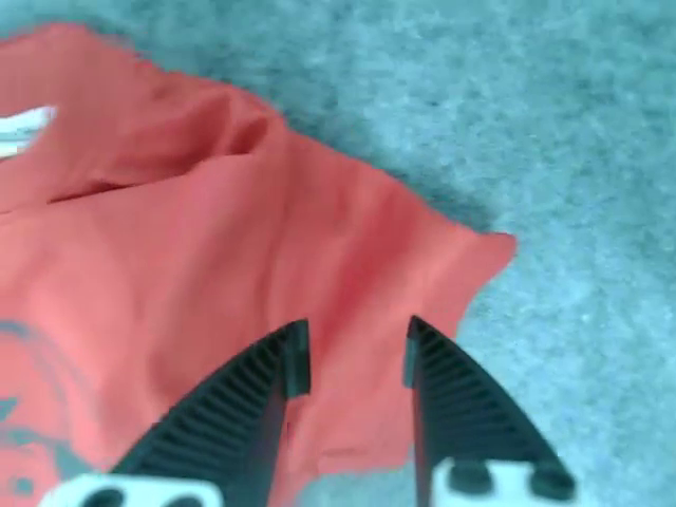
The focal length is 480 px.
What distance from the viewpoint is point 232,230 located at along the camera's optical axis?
0.144 m

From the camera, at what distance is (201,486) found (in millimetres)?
76

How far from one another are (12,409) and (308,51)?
17.7cm

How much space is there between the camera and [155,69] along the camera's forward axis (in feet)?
0.430

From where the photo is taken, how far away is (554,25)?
0.140 meters

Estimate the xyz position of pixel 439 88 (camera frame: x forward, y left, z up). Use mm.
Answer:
(147, -32, 51)

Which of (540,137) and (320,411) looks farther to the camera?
(320,411)

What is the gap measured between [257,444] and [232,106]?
8.8 centimetres

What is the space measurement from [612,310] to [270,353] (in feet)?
0.390

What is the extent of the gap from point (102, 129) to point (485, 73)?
0.111 m

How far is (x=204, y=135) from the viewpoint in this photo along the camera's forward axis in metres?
0.136

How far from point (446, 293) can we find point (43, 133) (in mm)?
122

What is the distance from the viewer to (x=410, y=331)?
4.90 inches

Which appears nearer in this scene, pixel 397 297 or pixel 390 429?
pixel 397 297

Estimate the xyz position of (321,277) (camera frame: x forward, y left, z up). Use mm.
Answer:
(156, 5, -7)

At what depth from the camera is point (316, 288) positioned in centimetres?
15.8

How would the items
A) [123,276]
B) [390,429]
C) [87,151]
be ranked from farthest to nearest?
[390,429] → [123,276] → [87,151]

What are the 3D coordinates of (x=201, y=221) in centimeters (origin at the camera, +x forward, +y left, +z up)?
(14.2, 4.0, 1.0)

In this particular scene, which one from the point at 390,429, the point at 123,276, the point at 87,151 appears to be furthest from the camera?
the point at 390,429

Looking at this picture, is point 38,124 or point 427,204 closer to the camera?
point 38,124

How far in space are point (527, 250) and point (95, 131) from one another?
5.35 inches

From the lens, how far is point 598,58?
0.141 metres

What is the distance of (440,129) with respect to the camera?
151 mm
